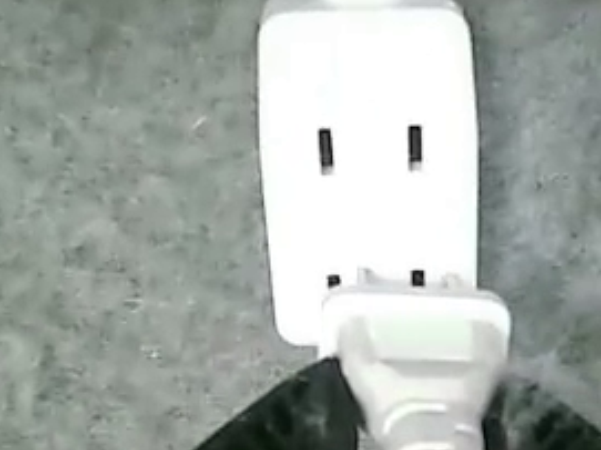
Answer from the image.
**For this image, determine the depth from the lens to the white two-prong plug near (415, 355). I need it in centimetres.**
12.6 centimetres

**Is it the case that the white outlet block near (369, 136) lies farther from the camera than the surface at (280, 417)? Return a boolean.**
true

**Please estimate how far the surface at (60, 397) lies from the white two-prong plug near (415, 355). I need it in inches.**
2.9 inches

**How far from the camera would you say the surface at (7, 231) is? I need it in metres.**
0.165 metres

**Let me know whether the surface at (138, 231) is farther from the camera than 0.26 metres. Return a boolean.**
false

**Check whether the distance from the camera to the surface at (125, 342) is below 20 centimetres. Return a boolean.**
true

